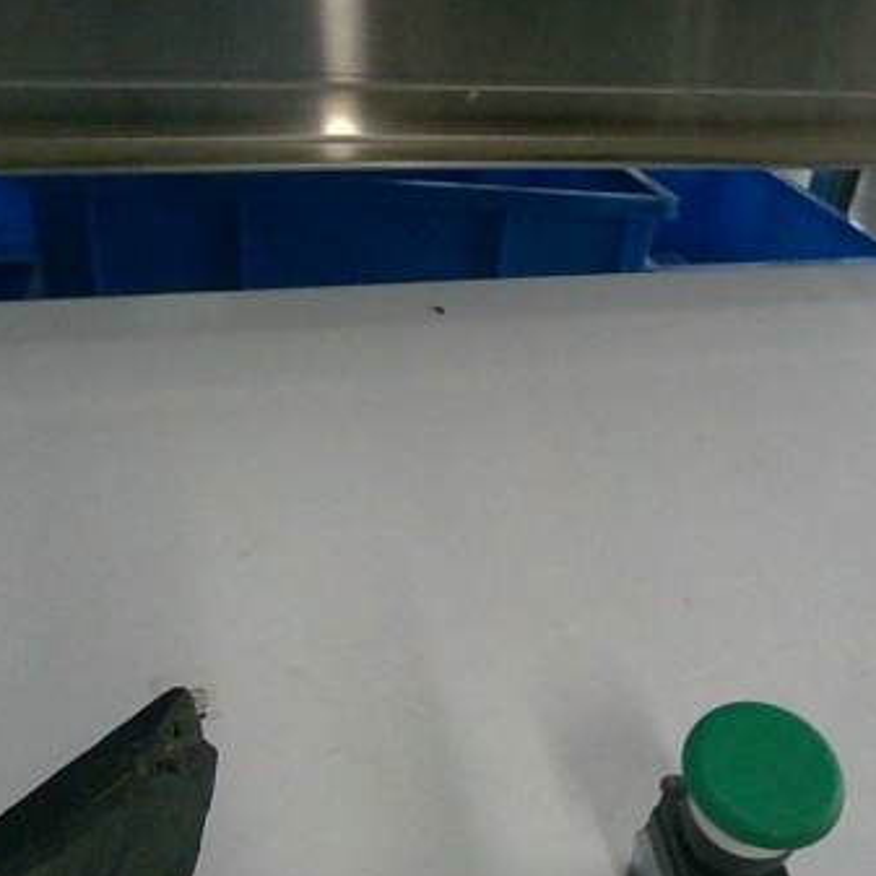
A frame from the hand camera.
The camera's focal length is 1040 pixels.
Q1. Gripper-to-green button seen at (742,830) alignment offset, please. I need it in inches. Answer in a sentence.
A1. Move 1.2 inches right and 4.0 inches down.

Q2. find the forward offset of the green button seen at (742,830) from the fingertips along the gripper's axis
I need it in inches. Tell me briefly.
A2. About 3.1 inches, forward only.

